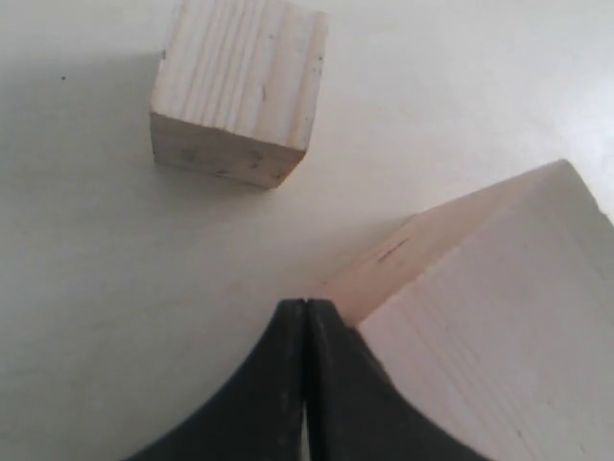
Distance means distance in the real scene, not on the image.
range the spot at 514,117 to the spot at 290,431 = 8.4 in
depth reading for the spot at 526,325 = 4.6 in
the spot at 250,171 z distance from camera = 6.8 in
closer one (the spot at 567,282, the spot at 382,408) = The spot at 382,408
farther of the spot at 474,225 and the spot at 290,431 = The spot at 474,225
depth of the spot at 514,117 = 9.2 in
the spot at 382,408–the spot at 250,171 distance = 4.5 in
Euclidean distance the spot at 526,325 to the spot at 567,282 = 0.7 in
